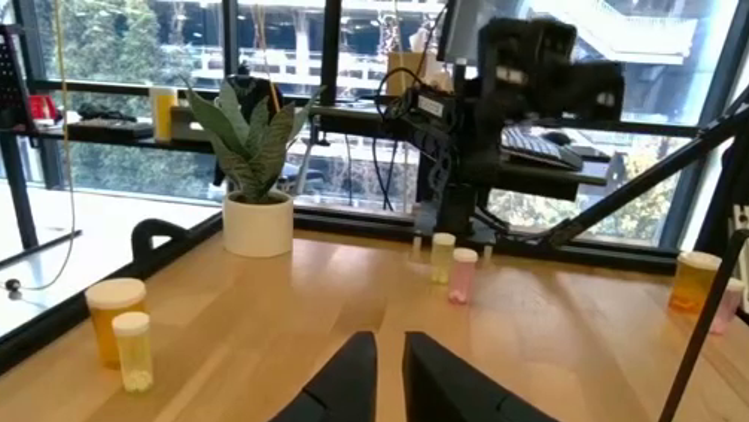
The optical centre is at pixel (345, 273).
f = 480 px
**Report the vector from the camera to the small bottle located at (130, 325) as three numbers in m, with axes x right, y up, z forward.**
(-0.163, -0.040, 0.365)

